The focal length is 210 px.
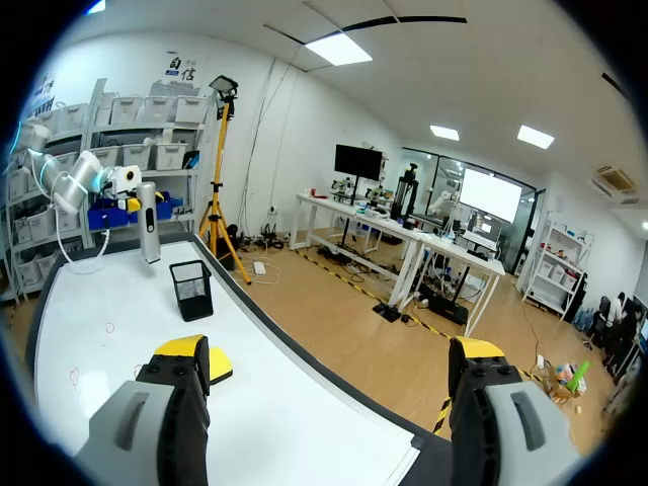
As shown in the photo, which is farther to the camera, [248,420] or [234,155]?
[234,155]

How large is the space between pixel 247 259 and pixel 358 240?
2.09m

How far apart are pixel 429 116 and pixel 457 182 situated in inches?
89.01

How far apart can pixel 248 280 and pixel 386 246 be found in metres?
2.73

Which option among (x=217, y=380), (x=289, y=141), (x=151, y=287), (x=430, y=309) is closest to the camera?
(x=217, y=380)

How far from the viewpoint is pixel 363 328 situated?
1.61 m

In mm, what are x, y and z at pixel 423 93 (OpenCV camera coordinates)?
(1414, -2306, 2341)

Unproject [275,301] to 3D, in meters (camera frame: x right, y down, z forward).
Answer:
(-0.448, 0.448, 1.722)

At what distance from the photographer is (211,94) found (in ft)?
5.18

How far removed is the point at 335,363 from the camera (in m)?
1.23

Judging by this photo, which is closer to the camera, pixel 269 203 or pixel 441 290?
pixel 441 290

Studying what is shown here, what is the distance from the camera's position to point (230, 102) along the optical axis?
4.331ft

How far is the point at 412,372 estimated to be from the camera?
120.9 cm

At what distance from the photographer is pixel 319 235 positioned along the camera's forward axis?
3.64 metres

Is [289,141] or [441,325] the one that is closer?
[441,325]

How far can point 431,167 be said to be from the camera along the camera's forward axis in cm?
500.3

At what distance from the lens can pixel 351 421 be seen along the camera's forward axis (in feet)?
0.77

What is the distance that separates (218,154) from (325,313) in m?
1.62

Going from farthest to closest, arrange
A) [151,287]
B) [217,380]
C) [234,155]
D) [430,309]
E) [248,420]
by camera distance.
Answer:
1. [234,155]
2. [430,309]
3. [151,287]
4. [217,380]
5. [248,420]

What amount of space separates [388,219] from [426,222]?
1248mm

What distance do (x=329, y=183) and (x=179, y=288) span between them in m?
3.62

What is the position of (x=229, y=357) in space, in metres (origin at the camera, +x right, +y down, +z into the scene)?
(-0.171, 0.189, 0.302)

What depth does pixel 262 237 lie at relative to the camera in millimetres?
2854
